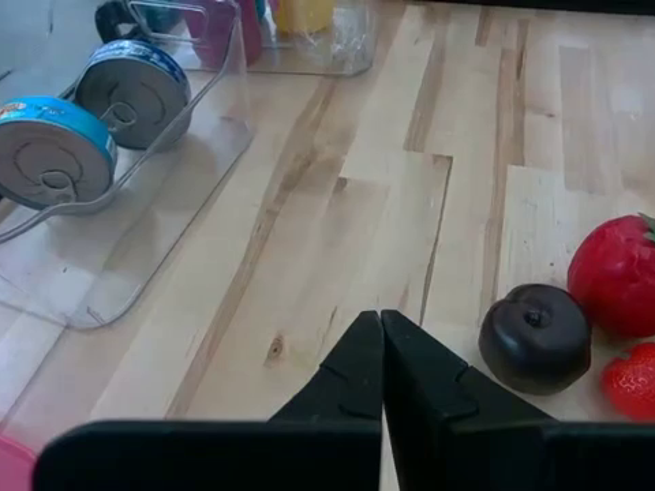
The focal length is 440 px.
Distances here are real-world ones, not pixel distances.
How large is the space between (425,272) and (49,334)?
0.252 metres

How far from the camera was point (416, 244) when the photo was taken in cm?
31.5

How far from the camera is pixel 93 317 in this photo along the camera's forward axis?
0.299 metres

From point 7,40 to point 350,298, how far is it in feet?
9.972

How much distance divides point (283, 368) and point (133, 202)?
197mm

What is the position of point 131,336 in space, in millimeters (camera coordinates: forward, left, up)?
(288, 126, -59)

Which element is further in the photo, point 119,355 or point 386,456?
point 119,355

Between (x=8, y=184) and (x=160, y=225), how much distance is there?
0.110m

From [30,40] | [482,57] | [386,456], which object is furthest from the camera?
[30,40]

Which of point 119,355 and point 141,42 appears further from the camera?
point 141,42

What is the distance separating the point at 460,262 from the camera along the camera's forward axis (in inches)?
11.90

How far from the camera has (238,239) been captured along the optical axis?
13.03 inches

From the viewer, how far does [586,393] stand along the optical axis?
240 millimetres

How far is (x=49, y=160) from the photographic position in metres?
0.321

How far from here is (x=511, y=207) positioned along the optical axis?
0.328 m

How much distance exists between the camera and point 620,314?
233mm

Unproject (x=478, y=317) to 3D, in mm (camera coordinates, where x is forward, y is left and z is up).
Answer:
(275, -95, -45)
